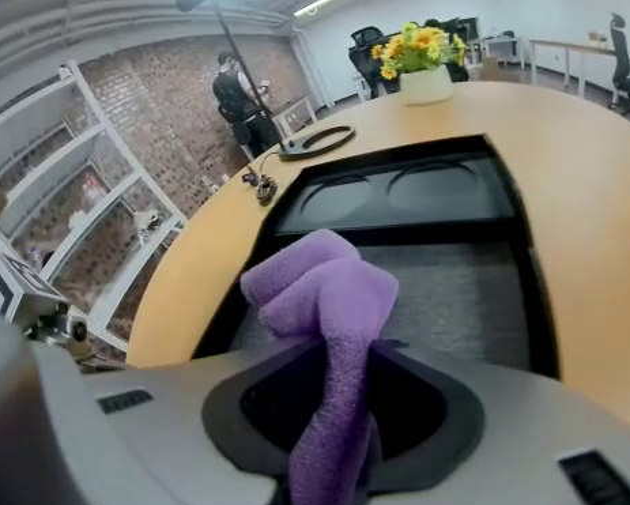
What's the z-distance of the cloth seen at (316, 298) from the camera? A rough figure will do.
=> 0.10 m
I want the one farther from the camera, the brick wall seen at (180, 95) or the surface at (202, 260).
=> the brick wall seen at (180, 95)
Is the surface at (403, 142) less than 0.2 m away from where the picture was taken? Answer yes or no.
=> no
Need depth of the surface at (372, 202) from the camera. A rough figure will do.
=> 0.17 m
